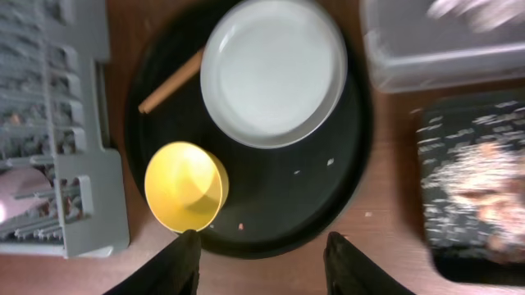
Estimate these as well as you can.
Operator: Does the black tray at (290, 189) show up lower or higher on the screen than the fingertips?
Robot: The black tray at (290, 189) is higher in the picture.
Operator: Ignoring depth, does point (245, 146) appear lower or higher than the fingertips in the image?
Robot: In the image, point (245, 146) appears higher than the fingertips.
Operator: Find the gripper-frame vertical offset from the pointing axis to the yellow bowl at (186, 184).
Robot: You'd move 148 mm down.
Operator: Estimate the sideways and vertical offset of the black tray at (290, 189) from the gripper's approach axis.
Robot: The gripper should go 39 mm right and 128 mm down.
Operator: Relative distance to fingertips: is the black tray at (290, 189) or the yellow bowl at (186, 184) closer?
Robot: Should be the black tray.
